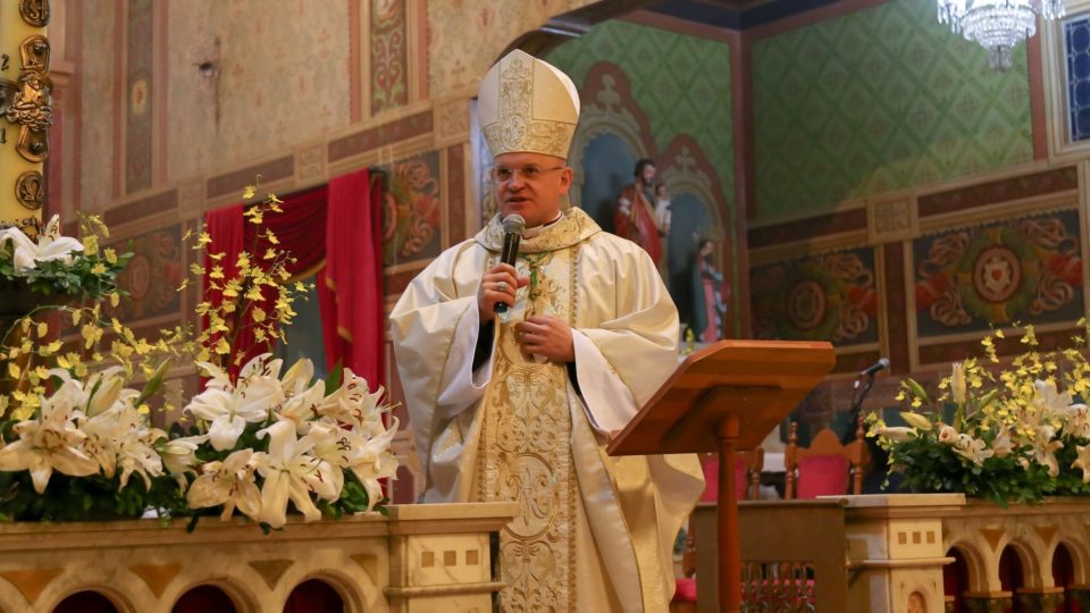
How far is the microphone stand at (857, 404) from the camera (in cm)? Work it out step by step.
Opposite edges: (867, 373), (843, 444)
Actual span ~ 41.0 cm
Span in pixels = sqrt((867 - 843)**2 + (444 - 373)**2) = 75 px
Focal length ~ 1500 px
Distance = focal length * actual span / span in pixels = 1500 * 41.0 / 75 = 820.0 cm
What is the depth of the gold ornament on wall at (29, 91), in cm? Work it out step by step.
Opposite edges: (31, 35), (31, 162)
Actual span ~ 29.6 cm
Span in pixels = 162 - 35 = 127 px
Distance = focal length * actual span / span in pixels = 1500 * 29.6 / 127 = 349.6 cm
